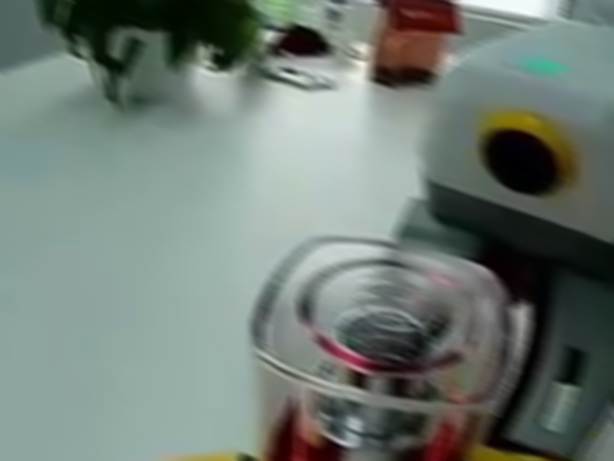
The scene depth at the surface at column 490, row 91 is 119 mm.
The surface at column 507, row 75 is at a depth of 116 mm.
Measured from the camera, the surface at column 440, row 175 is 151 mm away.
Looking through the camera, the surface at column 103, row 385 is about 269 mm away.
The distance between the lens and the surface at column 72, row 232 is 420 mm.
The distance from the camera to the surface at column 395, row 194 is 531 mm.
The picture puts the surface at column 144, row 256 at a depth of 394 mm.
